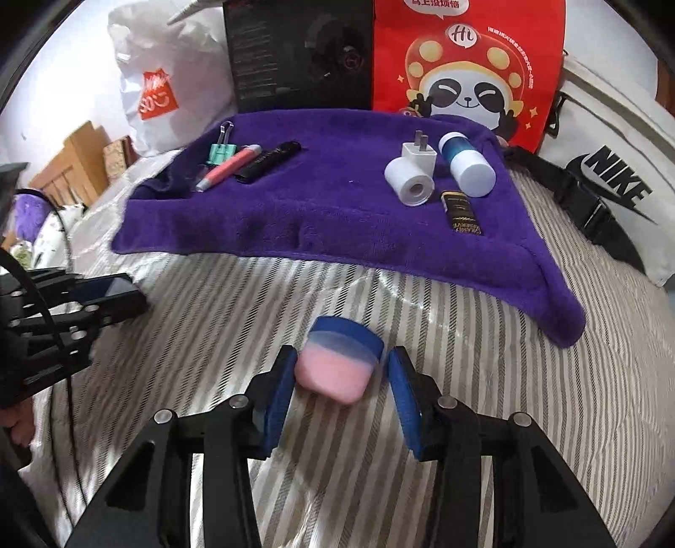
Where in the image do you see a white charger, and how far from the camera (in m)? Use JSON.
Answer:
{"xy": [418, 158], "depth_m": 0.192}

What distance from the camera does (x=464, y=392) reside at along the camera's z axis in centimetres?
11.2

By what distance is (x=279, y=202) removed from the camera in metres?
0.139

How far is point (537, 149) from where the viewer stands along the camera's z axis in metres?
0.235

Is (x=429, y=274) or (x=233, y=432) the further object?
(x=429, y=274)

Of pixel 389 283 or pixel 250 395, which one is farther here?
pixel 389 283

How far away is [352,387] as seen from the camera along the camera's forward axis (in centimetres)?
10.4

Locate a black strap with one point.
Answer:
(578, 199)

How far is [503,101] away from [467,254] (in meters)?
0.252

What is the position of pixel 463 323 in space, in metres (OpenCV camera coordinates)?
(0.068, 0.021, 0.133)

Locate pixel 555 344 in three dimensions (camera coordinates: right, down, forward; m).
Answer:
(0.135, 0.037, 0.120)

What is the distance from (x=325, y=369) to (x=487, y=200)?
7.70 inches

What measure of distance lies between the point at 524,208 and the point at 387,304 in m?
0.121

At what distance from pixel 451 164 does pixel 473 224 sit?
7.7cm

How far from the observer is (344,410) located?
0.111 m

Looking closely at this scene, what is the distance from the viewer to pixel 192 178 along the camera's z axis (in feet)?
0.741

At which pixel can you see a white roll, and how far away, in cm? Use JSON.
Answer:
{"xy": [409, 181], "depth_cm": 17.0}

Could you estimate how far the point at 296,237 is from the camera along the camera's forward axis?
0.149m

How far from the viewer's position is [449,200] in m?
0.179

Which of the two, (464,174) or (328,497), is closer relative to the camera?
(328,497)
